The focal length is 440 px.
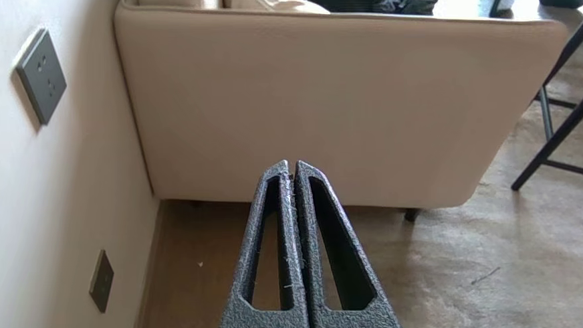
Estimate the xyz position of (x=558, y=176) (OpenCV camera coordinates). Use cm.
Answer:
(89.4, 4.6, 153.8)

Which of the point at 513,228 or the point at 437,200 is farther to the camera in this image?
the point at 513,228

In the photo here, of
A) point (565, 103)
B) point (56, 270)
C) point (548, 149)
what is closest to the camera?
point (56, 270)

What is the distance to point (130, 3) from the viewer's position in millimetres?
790

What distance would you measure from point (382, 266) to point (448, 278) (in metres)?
0.18

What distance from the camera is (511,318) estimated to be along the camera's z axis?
1152mm

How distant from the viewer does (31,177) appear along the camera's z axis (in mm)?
485

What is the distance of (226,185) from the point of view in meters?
1.10

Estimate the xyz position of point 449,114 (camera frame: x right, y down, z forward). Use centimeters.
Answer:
(33.2, -10.3, 96.4)

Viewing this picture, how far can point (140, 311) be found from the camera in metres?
1.00

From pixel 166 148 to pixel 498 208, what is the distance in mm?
1040

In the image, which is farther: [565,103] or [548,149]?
[565,103]

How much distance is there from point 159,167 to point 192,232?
0.932 feet

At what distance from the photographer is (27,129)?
18.61 inches

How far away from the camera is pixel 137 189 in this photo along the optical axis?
3.219 ft

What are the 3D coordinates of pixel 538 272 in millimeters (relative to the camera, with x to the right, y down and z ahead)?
(694, 309, 1261)

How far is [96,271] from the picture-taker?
0.70m

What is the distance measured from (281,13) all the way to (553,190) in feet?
3.82

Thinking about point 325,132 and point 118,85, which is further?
point 325,132

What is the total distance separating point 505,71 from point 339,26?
0.34 meters

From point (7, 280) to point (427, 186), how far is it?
0.96 meters

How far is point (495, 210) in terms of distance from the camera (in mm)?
1407

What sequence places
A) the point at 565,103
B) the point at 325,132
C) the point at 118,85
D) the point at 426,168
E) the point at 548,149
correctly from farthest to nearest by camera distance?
the point at 565,103 > the point at 548,149 > the point at 426,168 > the point at 325,132 > the point at 118,85
